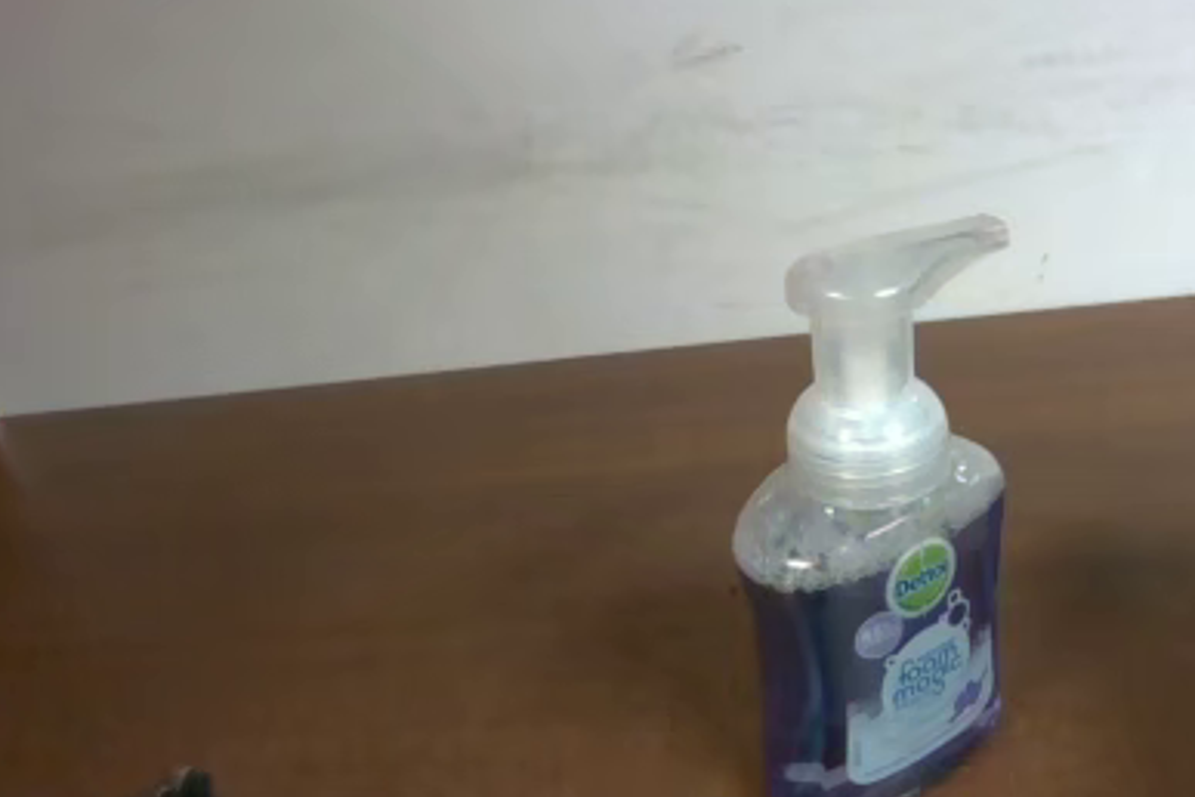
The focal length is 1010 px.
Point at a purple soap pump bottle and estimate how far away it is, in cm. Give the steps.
Pixel: (869, 523)
Endpoints: (742, 515), (999, 518)
Span in pixels = √((999 - 742)² + (518 - 515)²) = 257 px
True span ≈ 7.0 cm
Distance = focal length × true span / span in pixels = 1010 × 7.0 / 257 = 27.5 cm
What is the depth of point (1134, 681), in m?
0.337
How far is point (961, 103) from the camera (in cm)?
55.7
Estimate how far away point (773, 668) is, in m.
0.278
